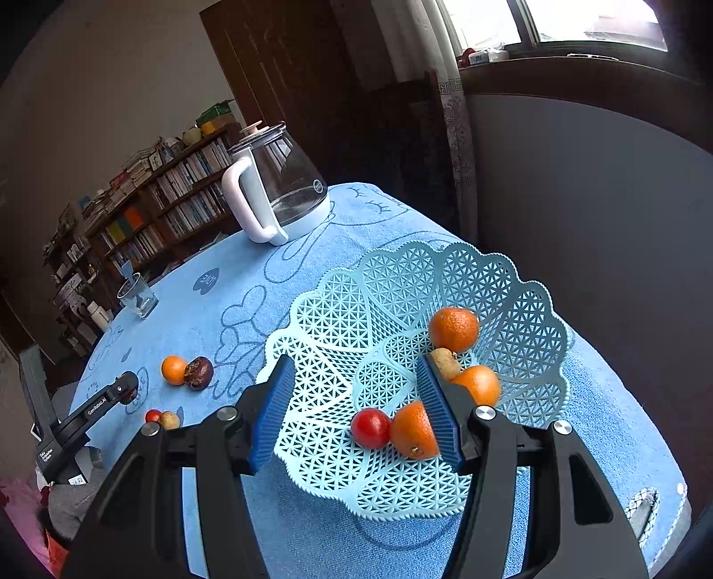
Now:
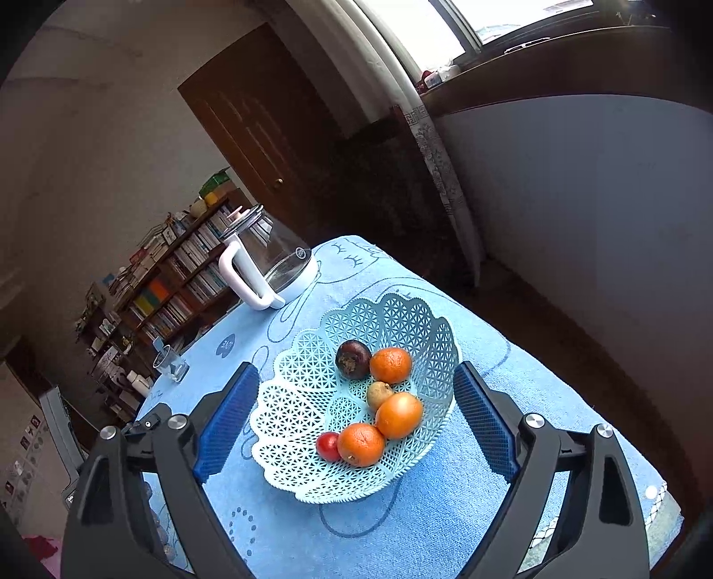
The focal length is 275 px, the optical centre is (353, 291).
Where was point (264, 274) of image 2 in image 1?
[271, 202]
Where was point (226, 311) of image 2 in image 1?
[199, 248]
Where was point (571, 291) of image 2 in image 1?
[567, 295]
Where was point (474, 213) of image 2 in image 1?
[481, 196]
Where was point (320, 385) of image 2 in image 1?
[346, 343]
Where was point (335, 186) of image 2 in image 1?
[338, 139]
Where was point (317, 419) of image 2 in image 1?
[341, 388]
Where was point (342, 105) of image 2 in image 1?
[369, 59]
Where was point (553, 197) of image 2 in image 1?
[575, 201]
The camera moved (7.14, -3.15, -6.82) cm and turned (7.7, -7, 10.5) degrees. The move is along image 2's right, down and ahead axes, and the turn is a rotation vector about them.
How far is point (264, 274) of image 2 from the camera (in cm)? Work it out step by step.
Same point in image 1: (271, 202)
Lens distortion: too large to triangulate
Depth by eye ≈ 49.8 cm
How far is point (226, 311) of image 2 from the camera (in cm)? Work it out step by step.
Same point in image 1: (199, 248)
Lens distortion: too large to triangulate
Depth by eye ≈ 196.6 cm
